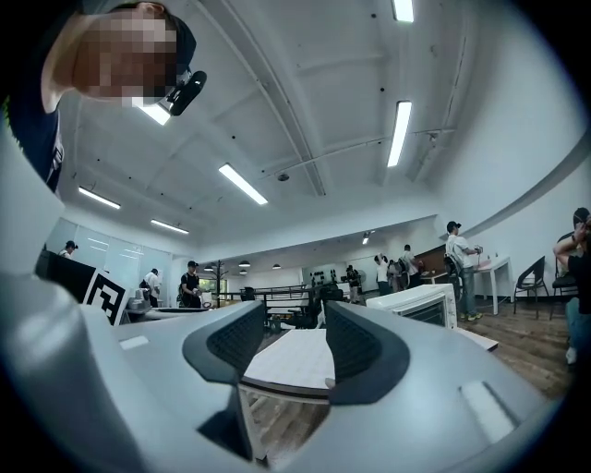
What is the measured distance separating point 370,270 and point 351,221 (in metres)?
3.00

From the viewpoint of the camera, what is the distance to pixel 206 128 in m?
1.77

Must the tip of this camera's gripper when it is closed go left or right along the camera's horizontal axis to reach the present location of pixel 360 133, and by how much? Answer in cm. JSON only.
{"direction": "right", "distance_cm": 117.1}

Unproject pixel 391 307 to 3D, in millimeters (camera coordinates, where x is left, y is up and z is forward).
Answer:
(-417, -322, 489)

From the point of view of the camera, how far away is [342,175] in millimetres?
3075

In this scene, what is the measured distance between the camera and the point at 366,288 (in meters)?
4.93

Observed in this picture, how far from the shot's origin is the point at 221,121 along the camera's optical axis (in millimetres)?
1723

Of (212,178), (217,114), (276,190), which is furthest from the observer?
(276,190)

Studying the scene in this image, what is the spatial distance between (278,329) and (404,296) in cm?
310.0

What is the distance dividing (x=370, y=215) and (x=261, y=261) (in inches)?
173.82

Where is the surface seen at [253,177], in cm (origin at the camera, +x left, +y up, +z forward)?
(97.4, 127.4, 304.1)

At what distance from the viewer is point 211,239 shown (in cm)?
486.5

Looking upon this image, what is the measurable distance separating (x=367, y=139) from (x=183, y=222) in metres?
6.18

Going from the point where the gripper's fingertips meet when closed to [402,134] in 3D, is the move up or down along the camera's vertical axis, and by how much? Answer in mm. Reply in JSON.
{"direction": "up", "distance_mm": 1420}

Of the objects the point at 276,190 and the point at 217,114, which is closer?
the point at 217,114

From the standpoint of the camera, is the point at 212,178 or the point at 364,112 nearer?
the point at 364,112

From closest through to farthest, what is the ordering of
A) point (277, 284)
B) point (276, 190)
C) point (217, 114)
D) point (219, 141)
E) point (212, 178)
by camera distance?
point (217, 114) → point (219, 141) → point (212, 178) → point (276, 190) → point (277, 284)

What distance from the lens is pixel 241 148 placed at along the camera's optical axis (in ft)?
7.51

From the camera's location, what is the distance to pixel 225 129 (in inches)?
74.21

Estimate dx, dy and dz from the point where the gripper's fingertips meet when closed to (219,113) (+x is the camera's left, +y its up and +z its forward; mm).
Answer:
(1161, 1889, 1477)

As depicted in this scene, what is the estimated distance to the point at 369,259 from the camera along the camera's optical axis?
203.42 inches

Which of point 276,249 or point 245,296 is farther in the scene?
point 276,249

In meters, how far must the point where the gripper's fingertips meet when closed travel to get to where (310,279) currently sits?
5.56

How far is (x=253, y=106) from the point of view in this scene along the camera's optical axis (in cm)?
160.6

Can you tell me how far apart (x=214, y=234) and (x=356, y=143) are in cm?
526.7

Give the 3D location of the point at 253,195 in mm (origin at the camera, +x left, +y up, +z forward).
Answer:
(788, 701, 2511)

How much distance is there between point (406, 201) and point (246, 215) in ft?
15.27
